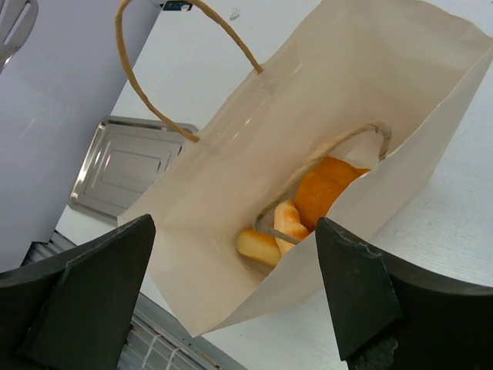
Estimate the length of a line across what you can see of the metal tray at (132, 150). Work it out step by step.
Physical size ≈ 25.8 cm
Opposite edges: (106, 221), (147, 120)
Size in the image = sqrt((147 - 106)^2 + (221 - 120)^2) = 109 px
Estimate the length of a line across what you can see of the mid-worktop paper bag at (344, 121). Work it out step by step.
Physical size ≈ 27.1 cm
Opposite edges: (167, 301), (450, 15)
Size in the image = sqrt((450 - 167)^2 + (301 - 15)^2) = 402 px
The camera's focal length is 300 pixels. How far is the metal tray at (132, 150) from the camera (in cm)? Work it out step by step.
Distance from the camera = focal length * physical size / size in the image = 300 * 25.8 / 109 = 71.0 cm
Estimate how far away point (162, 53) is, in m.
0.79
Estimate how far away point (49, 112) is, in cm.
72.6
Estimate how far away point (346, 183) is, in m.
0.40
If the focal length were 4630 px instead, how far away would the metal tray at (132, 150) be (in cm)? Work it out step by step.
Distance from the camera = focal length * physical size / size in the image = 4630 * 25.8 / 109 = 1095.9 cm
